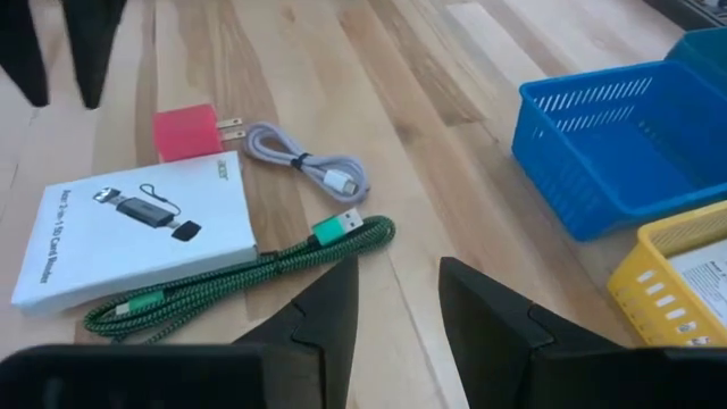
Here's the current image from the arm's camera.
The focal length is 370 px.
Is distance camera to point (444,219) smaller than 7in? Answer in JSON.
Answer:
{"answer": false}
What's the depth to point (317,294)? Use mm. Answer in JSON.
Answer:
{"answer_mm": 78}
